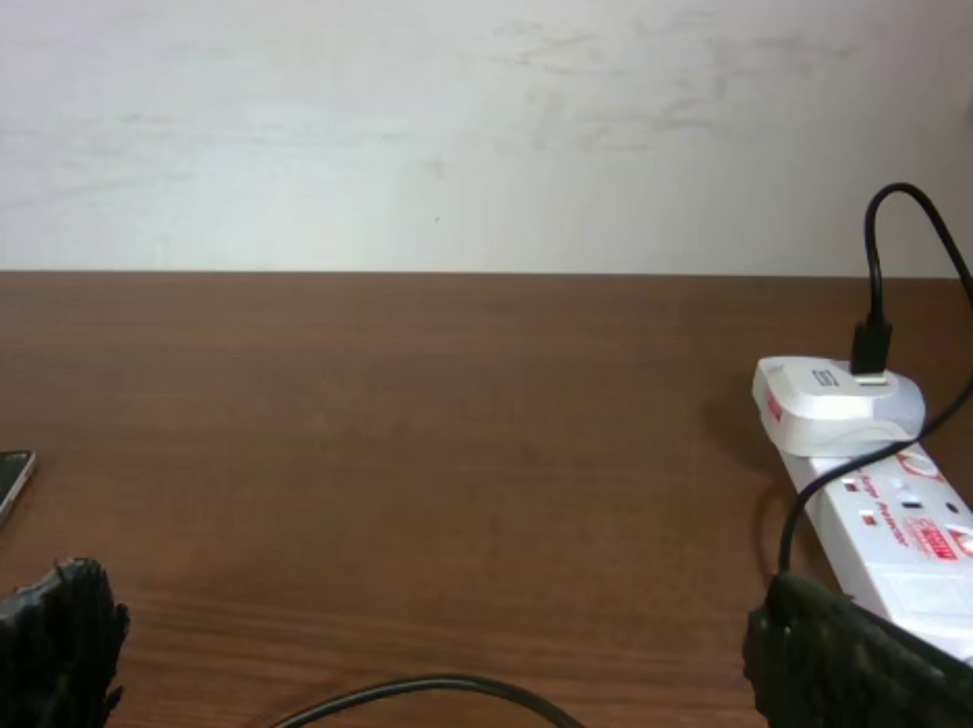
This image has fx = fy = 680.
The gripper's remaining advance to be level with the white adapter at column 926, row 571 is 14.2 centimetres.
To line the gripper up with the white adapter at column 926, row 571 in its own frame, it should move 19.8 centimetres right and 12.5 centimetres down.
